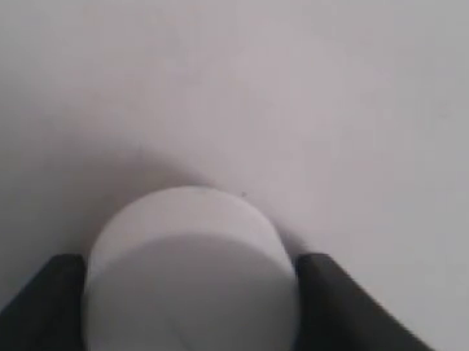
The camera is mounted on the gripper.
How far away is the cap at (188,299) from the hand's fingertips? I estimate 0.021 meters.
